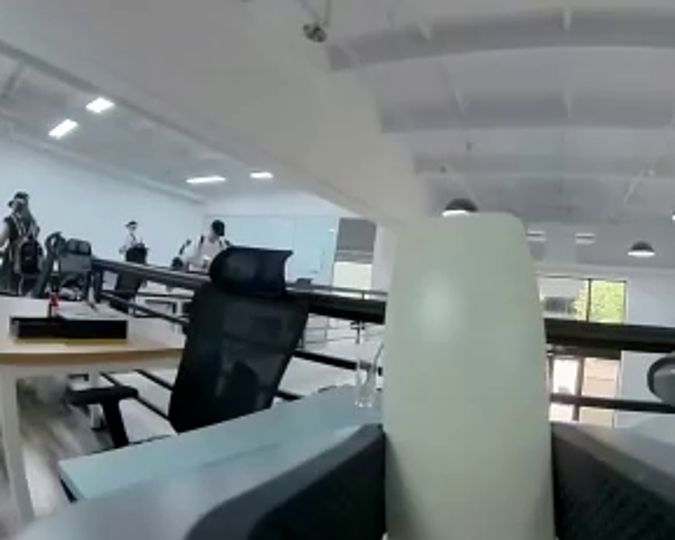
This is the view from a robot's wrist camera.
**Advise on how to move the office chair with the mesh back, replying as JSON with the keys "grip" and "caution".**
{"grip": "hold the frame of the backrest firmly", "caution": "move it slowly, as it may roll or swivel, and keep clear of the desks and railing"}

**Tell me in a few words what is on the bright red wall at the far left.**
That wall is white, not red.

**What distance is the spot at (468,475) from the camera at? Reply in plain English.**
Maybe 0.08 m.

**From the viewpoint of this shot, is the spot at (571,244) under 2.3 m away? (yes/no)**
no

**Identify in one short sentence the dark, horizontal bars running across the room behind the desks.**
They are a railing.

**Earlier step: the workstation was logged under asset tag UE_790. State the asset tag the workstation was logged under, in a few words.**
UE_790

